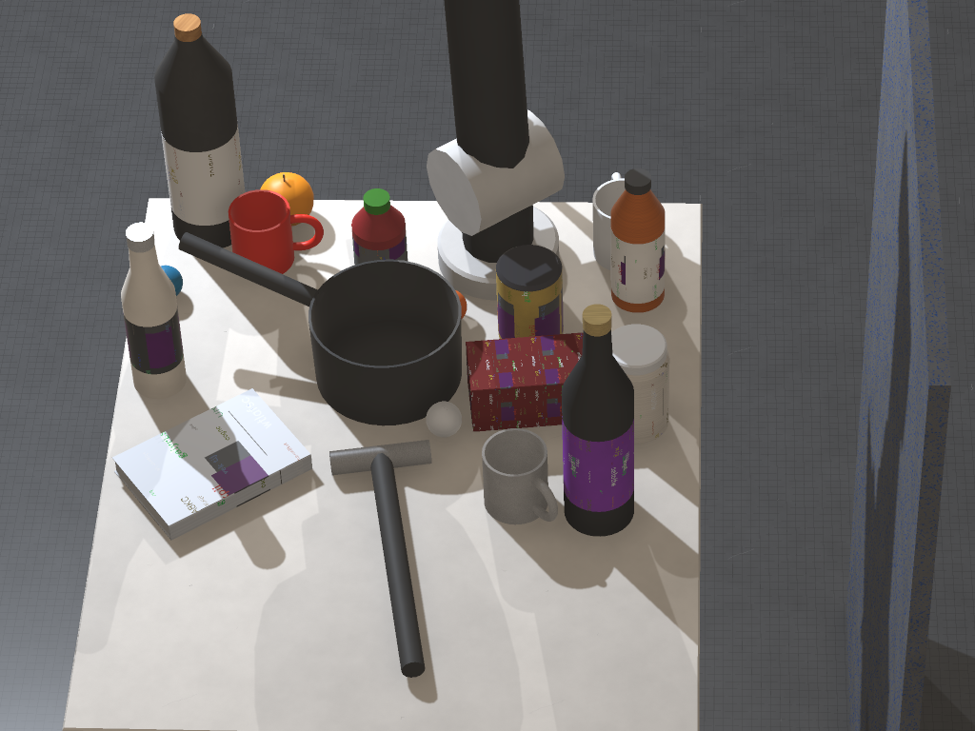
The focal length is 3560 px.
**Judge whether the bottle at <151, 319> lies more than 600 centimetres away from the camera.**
No

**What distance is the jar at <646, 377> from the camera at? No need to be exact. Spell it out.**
Three hundred eighty-five centimetres

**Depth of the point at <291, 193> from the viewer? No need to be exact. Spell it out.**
Four hundred fourteen centimetres

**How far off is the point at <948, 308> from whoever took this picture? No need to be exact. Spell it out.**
Five hundred twelve centimetres

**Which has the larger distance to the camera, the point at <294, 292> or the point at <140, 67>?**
The point at <140, 67>

